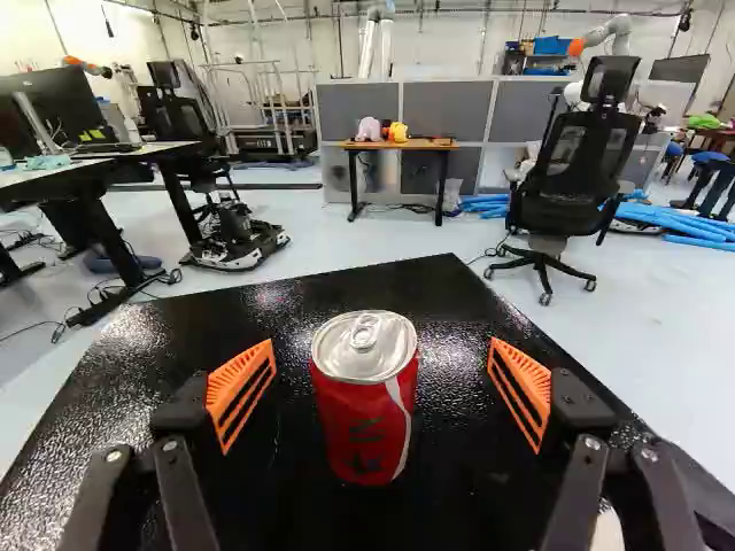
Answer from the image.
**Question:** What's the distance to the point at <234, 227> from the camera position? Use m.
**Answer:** 2.001 m

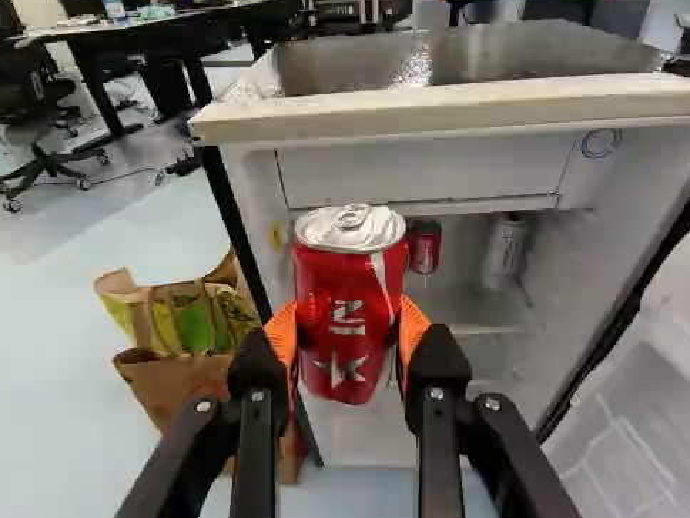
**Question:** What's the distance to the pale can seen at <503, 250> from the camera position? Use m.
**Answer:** 0.586 m

